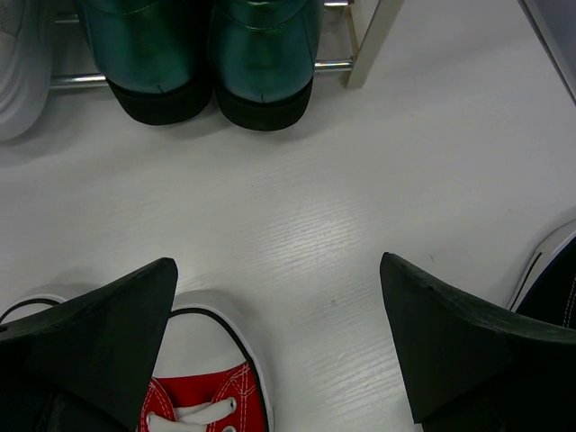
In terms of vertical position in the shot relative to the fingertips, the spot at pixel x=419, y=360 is further down.
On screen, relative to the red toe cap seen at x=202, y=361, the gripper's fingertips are higher.
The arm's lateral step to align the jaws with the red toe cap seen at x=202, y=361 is 50mm left.
